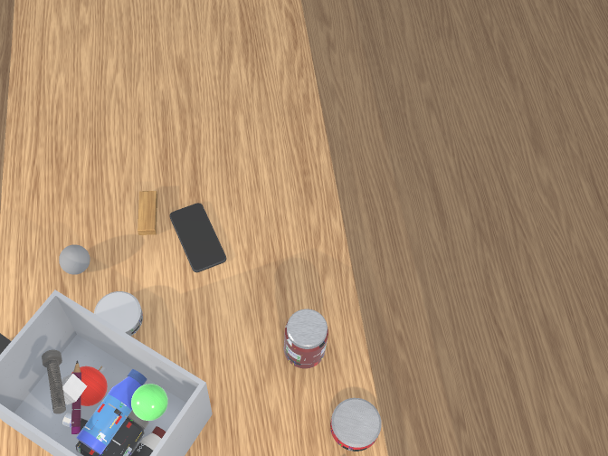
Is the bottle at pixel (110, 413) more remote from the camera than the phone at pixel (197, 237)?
no

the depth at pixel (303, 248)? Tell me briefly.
I'd estimate 1.50 metres.

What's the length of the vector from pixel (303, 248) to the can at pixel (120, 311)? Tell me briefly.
Around 0.37 metres, point to point.

